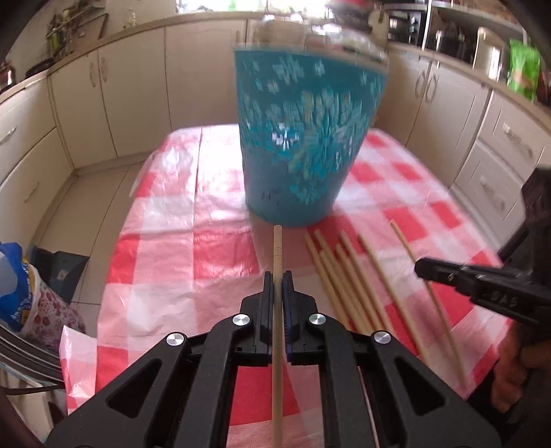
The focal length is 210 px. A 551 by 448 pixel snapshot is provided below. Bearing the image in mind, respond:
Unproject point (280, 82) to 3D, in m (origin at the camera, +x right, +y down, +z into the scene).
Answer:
(0.004, -0.088, 0.111)

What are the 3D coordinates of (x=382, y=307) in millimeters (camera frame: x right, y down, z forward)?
(91, 70, 152)

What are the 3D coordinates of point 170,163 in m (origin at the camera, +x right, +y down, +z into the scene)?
(-0.149, -0.087, 0.272)

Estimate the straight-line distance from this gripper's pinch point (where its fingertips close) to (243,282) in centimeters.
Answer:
4.3

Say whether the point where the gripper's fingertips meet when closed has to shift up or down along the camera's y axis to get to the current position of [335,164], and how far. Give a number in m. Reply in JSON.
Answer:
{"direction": "up", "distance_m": 0.082}

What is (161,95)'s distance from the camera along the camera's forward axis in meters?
0.78

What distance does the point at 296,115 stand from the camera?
0.410 feet

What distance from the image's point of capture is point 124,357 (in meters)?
0.10

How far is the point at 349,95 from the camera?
11.1cm

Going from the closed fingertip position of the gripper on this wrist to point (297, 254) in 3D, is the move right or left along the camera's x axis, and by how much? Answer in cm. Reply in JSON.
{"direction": "right", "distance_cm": 2.1}

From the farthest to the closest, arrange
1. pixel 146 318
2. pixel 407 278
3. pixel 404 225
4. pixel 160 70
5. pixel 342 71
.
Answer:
pixel 160 70, pixel 404 225, pixel 407 278, pixel 146 318, pixel 342 71

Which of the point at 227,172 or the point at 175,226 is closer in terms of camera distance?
the point at 175,226

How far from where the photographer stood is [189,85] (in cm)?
78.7

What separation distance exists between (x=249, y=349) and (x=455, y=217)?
14.30 inches

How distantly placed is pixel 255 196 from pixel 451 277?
0.624 ft

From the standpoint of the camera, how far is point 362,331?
13.9 centimetres

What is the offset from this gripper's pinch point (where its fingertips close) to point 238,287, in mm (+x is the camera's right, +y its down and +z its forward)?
(-28, 15, 30)

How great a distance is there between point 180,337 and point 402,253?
0.22 meters

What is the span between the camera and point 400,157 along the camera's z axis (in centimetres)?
36.8

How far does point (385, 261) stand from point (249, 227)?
14.1 centimetres

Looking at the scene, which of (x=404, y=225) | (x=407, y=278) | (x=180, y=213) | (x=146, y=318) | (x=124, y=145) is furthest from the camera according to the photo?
(x=124, y=145)

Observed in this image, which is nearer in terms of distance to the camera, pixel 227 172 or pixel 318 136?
pixel 318 136

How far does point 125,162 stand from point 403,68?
1593mm

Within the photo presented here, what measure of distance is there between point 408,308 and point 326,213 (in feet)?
0.42

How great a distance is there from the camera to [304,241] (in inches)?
7.95

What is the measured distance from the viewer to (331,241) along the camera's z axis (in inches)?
8.09

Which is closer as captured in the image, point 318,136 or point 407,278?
point 318,136
